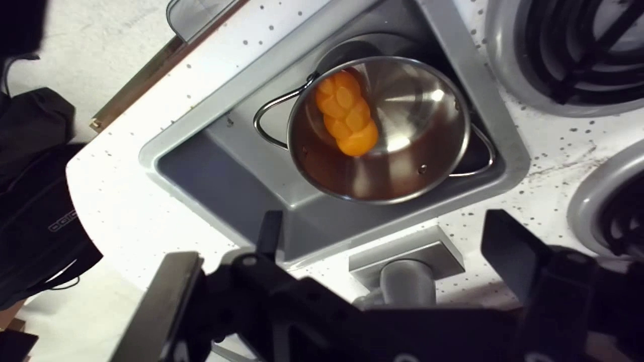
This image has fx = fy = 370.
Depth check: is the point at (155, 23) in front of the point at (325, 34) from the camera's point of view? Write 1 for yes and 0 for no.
0

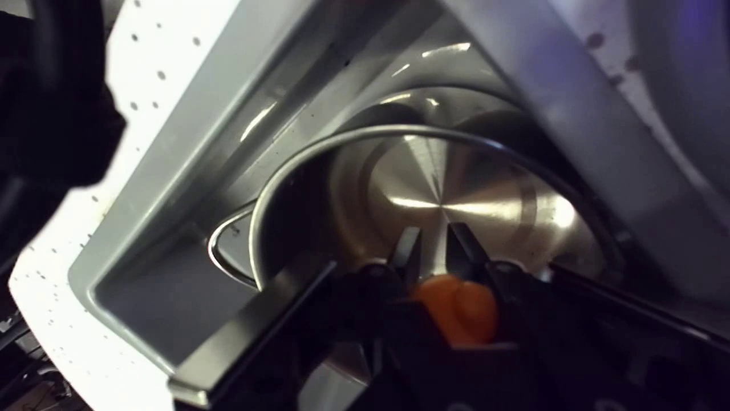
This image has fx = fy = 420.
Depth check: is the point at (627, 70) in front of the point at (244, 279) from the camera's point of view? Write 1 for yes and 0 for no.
1

